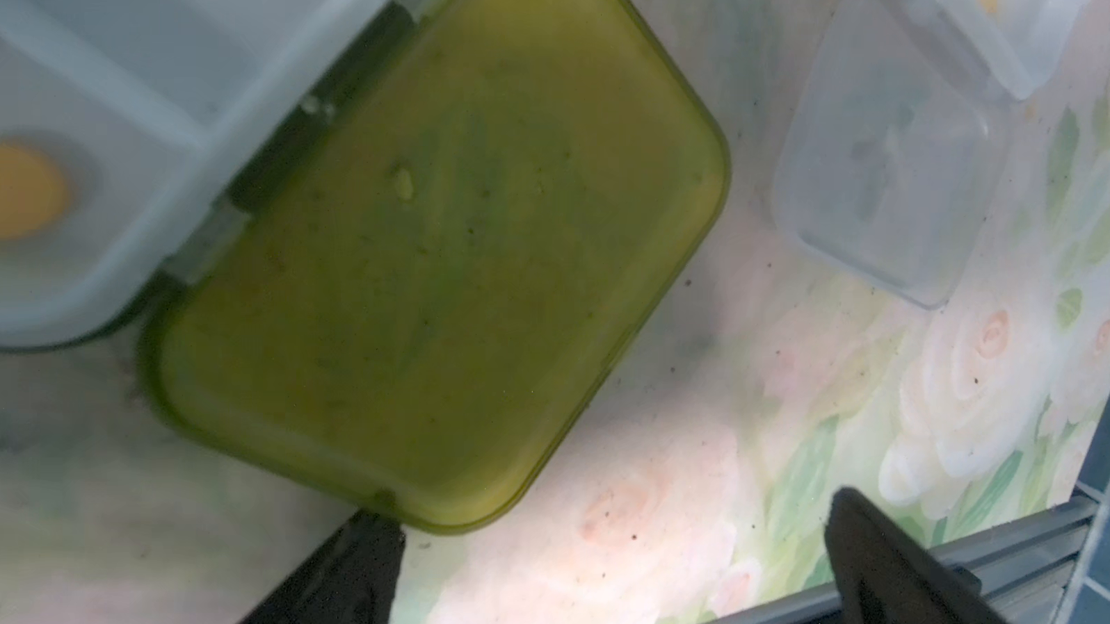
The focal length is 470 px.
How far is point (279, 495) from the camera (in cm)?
8.7
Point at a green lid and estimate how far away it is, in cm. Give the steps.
Position in the image: (395, 343)
Edges: (284, 473), (647, 29)
Size in the image = sqrt((647 - 284)**2 + (473 - 29)**2) = 574 px
Actual size ~ 10.9 cm
Distance from the camera = focal length * actual size / size in the image = 470 * 10.9 / 574 = 8.9 cm
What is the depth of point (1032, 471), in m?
0.303
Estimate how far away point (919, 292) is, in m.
0.184
